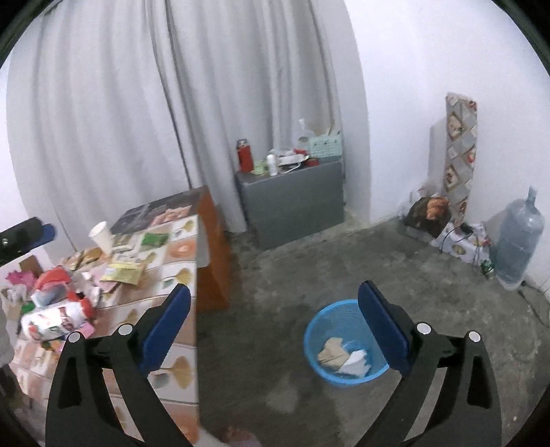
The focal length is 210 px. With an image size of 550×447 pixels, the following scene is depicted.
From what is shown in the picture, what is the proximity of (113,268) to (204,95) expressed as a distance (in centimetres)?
93.9

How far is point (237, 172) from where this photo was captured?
1.230 m

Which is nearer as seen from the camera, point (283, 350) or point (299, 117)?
point (283, 350)

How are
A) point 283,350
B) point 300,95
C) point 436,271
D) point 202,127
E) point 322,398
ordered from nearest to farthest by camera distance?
point 322,398 → point 283,350 → point 436,271 → point 202,127 → point 300,95

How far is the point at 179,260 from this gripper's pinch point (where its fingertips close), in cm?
36.8

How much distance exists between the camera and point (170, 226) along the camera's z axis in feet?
1.871

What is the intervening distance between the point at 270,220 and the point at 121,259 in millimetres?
774

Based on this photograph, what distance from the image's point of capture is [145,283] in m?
0.374

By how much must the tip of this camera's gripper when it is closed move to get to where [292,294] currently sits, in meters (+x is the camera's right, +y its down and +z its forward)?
(0.085, 0.259, 0.770)

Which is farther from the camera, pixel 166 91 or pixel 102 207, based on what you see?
pixel 102 207

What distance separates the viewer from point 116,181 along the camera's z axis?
40.02 inches

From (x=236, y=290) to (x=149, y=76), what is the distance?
1.234 metres

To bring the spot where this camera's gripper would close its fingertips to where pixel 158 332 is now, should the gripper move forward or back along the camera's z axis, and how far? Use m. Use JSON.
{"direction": "back", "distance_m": 0.060}

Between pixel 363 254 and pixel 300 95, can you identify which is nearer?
pixel 363 254

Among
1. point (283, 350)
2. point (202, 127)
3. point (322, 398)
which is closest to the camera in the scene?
point (322, 398)

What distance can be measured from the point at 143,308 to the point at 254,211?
804 mm

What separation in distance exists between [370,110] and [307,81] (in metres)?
0.489

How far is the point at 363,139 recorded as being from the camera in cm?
101.5

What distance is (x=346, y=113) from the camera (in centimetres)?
106.2

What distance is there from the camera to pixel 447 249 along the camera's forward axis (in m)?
0.846

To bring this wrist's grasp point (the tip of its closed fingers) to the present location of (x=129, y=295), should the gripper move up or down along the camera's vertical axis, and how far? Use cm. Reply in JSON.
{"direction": "down", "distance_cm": 10.5}

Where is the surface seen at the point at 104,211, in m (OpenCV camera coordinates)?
(-1.126, -0.103, 1.077)

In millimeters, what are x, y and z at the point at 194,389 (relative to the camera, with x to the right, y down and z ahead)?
(-113, 231, 221)

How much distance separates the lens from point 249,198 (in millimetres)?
1029

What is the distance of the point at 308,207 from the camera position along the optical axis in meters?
1.162

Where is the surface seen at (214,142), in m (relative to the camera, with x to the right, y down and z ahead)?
(-0.321, -0.459, 1.060)

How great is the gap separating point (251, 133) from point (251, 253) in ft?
2.379
